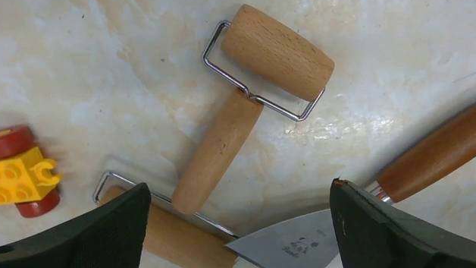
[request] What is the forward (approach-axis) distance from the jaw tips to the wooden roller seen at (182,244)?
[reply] 1.8 cm from the fingertips.
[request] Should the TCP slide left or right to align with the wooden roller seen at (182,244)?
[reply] The answer is left.
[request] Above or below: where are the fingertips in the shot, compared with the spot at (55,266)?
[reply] In the shot, the fingertips are above the spot at (55,266).
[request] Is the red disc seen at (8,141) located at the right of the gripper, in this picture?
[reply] No
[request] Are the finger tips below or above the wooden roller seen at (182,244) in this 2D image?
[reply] In the 2D image, the finger tips are above the wooden roller seen at (182,244).
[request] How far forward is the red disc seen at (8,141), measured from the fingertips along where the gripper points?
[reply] That'd be 5.5 cm.
